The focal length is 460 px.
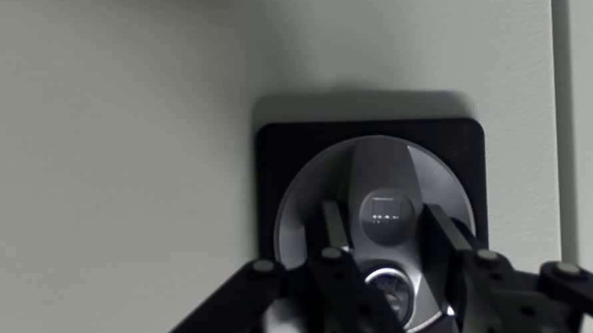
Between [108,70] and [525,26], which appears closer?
[108,70]

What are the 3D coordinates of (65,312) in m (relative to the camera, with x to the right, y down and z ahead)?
(-0.081, 0.052, 0.159)

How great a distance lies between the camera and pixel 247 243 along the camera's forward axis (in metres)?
0.17

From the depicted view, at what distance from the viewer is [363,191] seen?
6.36 inches

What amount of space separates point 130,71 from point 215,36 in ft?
0.11

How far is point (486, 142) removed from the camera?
18.0 centimetres

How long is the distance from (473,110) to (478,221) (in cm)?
4.3

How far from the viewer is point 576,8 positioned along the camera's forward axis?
0.608ft

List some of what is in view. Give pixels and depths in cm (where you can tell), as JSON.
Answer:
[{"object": "grey cabinet door", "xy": [72, 204], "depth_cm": 15.9}, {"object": "round lock cylinder", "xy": [395, 291]}, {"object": "round metal latch handle", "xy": [384, 165], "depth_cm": 16.5}, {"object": "square black plate", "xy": [298, 138], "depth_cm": 16.7}]

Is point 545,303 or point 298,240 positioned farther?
point 298,240

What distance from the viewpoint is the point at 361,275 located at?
0.371 feet

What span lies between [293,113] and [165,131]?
47 mm

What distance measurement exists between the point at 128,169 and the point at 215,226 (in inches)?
1.47

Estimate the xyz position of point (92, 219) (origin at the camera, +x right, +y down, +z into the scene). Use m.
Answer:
(-0.072, 0.019, 0.160)

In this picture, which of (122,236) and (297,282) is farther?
(122,236)

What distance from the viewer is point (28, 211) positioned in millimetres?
157

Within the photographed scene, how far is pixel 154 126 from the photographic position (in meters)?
0.16

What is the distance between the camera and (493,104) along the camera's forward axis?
0.18 metres
